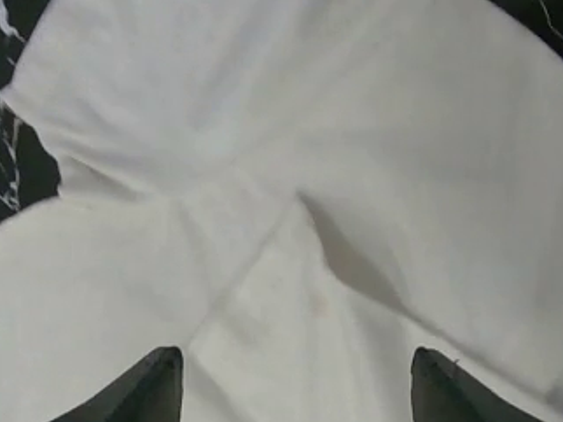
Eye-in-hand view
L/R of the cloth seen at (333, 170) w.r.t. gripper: right
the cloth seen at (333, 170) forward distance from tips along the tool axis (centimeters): 15.3
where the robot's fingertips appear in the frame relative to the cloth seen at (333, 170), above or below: below
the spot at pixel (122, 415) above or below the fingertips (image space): below
